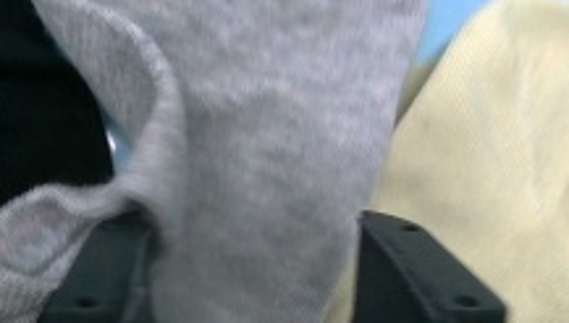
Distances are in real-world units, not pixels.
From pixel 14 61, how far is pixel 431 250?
78mm

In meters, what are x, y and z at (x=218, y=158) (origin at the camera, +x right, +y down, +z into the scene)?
(-0.011, 0.000, 0.093)

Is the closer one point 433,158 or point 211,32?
point 211,32

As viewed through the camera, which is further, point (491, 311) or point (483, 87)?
point (483, 87)

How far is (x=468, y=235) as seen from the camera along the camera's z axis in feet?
0.418

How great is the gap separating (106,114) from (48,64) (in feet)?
0.059

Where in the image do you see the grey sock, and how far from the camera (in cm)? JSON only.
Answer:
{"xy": [260, 103], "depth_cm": 9.6}

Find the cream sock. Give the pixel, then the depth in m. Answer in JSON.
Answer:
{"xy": [562, 208], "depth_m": 0.135}

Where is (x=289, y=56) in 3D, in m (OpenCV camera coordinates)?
(0.000, -0.018, 0.101)

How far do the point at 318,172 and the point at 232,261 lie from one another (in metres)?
0.020

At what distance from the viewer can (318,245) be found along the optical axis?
9.5 cm

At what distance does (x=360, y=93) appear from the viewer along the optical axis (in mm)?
102

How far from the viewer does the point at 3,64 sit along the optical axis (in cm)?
9.8

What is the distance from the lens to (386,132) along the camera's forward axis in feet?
0.338

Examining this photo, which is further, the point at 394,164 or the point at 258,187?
the point at 394,164

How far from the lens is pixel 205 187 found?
0.093 m

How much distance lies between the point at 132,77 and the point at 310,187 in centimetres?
3.4

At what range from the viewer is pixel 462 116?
5.06 inches

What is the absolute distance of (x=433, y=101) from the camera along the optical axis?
0.417ft
